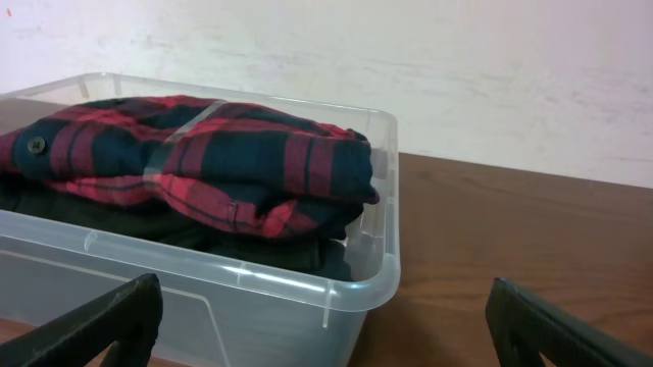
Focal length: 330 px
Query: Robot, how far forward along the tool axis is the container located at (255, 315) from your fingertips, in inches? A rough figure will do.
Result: 3 in
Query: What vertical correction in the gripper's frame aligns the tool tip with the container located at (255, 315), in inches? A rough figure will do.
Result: 3 in down
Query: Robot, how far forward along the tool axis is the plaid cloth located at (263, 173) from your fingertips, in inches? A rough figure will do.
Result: 5 in
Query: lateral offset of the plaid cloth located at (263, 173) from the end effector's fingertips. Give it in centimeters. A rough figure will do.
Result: 4 cm to the left
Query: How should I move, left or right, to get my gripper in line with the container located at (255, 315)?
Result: Left
